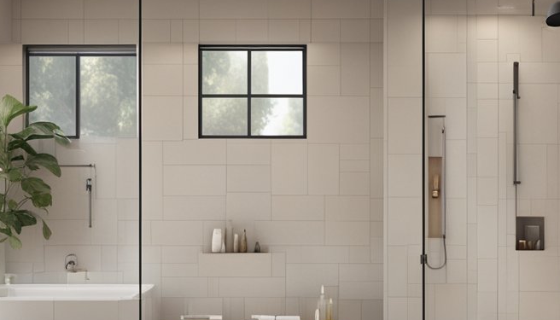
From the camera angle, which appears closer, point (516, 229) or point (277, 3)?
point (516, 229)

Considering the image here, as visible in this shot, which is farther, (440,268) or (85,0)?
(85,0)

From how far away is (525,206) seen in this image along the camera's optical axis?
4.93 m

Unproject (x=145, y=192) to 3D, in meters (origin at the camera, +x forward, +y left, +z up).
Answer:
(5.27, 0.90, -0.22)

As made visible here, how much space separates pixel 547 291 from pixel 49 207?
12.6ft

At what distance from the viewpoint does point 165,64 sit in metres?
5.23

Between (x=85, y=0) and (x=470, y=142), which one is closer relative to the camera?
(x=470, y=142)

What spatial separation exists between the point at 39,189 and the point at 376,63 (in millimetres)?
2756

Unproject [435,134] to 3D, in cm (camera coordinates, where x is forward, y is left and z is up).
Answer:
(521, -100, 16)

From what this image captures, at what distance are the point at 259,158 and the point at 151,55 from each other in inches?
46.3

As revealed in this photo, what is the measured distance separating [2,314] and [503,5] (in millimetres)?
3792

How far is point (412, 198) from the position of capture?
540 centimetres

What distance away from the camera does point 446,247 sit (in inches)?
202

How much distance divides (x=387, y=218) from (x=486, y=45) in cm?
143

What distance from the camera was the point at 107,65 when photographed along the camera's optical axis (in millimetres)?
6634

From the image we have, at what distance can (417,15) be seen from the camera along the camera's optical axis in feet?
17.8

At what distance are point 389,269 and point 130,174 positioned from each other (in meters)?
2.29

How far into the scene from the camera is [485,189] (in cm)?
501

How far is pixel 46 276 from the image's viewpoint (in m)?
6.36

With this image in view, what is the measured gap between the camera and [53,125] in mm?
6135

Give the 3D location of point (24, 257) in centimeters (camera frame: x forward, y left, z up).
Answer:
(637, 209, -79)
